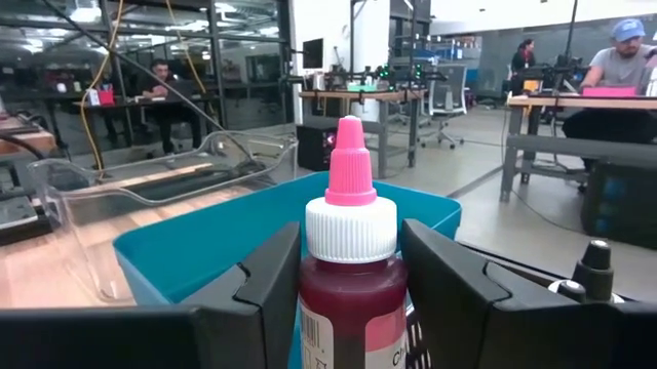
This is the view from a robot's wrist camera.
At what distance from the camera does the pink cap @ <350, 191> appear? I'd say 9.4 cm.
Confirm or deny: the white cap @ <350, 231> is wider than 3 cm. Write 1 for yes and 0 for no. 0
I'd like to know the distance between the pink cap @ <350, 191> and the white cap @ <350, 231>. Approximately 1.2 cm.
